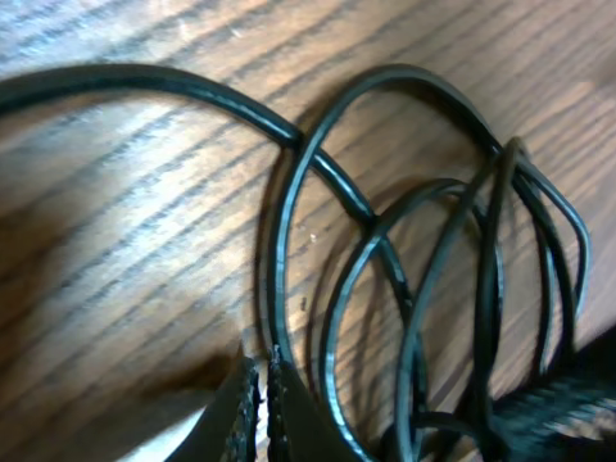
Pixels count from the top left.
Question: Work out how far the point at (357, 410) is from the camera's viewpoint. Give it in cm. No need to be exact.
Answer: Maybe 13 cm.

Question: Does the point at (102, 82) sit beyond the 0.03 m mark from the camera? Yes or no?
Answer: Yes

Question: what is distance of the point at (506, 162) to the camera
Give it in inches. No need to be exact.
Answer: Maybe 6 in.

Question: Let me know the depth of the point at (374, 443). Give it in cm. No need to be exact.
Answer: I'd estimate 13 cm.

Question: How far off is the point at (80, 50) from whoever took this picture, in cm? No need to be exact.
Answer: Roughly 7 cm.

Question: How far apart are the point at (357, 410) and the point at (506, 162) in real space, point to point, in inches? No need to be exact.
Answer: ~4 in

